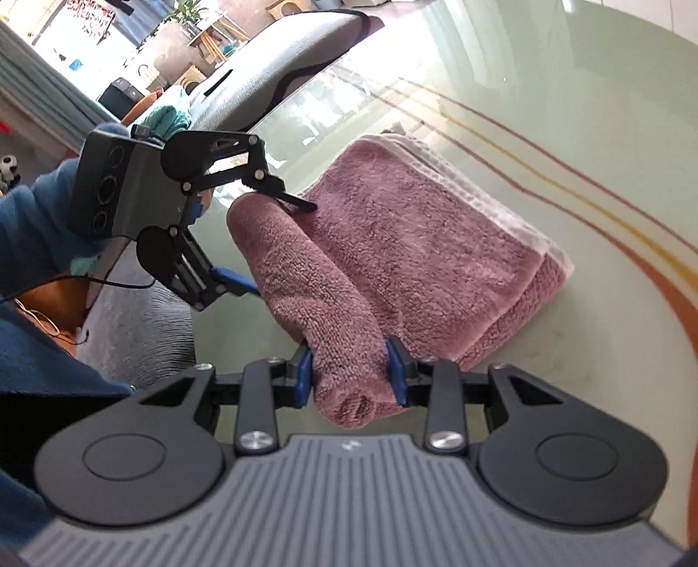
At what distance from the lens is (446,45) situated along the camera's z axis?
0.33 meters

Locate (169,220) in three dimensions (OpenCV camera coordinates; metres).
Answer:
(-0.146, -0.040, 0.232)

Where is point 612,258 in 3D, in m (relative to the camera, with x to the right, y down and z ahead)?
(0.156, -0.007, 0.148)

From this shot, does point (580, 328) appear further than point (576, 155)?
No

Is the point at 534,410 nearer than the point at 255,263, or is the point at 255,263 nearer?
the point at 534,410

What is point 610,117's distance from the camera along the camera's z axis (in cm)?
17.9

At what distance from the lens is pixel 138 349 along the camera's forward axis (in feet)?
1.58

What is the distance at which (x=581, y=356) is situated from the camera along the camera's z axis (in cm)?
13.8

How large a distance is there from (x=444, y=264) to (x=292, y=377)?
0.09 m

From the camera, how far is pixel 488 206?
15.2 centimetres

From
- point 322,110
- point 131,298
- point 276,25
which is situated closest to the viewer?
point 322,110

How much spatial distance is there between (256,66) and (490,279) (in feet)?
3.51

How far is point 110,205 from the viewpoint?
20.0 centimetres

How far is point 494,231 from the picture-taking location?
0.15 m

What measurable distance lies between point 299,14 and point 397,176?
4.574 feet

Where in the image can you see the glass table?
(545, 131)

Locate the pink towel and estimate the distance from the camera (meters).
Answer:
(393, 244), 0.173 meters

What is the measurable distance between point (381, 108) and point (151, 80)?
323.9 cm

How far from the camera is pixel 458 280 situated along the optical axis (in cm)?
14.3
